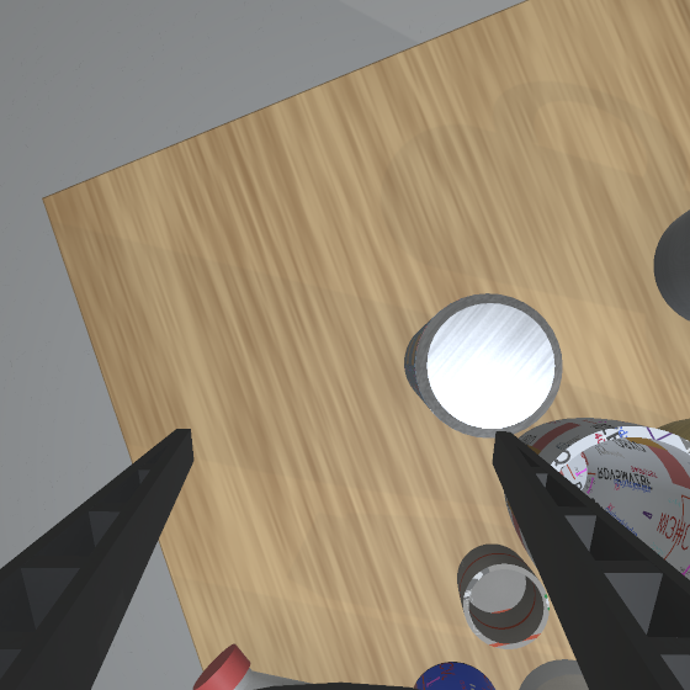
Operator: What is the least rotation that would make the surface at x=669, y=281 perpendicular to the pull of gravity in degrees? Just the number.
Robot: 85
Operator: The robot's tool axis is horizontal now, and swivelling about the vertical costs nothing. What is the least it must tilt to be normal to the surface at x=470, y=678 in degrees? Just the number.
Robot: 0
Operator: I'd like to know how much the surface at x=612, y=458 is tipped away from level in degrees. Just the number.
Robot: 78
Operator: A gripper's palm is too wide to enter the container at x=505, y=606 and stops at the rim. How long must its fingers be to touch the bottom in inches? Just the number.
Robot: 1.3
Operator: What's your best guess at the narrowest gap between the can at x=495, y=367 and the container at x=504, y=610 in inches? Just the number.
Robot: 3.3
